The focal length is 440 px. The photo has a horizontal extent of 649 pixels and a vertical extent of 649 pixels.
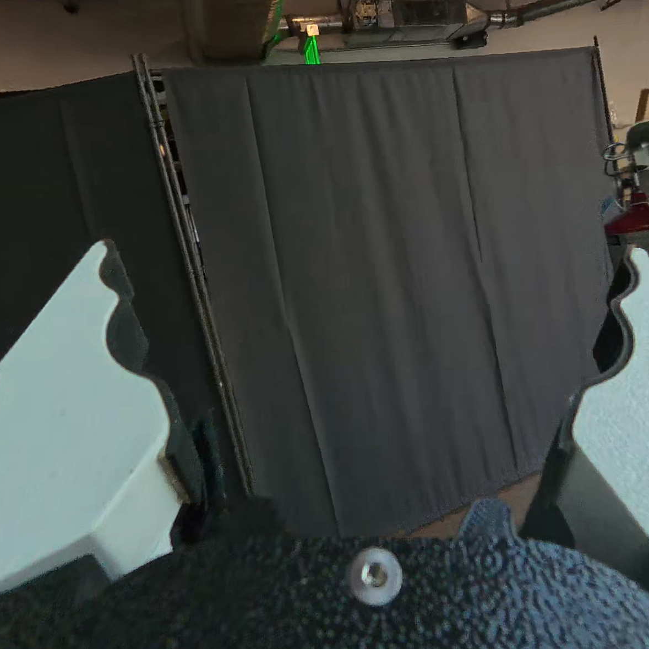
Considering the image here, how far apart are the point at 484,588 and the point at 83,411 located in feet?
0.214

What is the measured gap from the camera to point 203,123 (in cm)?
132.3

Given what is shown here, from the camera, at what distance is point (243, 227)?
1.406 metres

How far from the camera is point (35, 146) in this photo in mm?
1311

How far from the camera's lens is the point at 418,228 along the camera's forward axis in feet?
5.152

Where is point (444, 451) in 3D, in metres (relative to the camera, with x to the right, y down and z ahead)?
(0.473, 0.471, 1.736)

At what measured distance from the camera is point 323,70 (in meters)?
1.392

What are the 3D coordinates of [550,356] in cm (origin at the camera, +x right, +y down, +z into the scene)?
(96.6, 12.6, 181.4)

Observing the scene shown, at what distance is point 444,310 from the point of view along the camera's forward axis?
164.9 cm

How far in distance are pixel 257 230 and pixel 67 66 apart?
2894 millimetres

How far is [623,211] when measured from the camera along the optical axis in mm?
479

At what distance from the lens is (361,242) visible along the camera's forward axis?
152.1cm

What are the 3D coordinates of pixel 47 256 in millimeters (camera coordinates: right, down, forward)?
(-799, -213, 1381)

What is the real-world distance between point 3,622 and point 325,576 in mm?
36

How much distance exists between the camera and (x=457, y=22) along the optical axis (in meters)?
3.343

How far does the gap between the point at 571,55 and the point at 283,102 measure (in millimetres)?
1271

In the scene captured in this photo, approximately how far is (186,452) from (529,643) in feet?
0.174
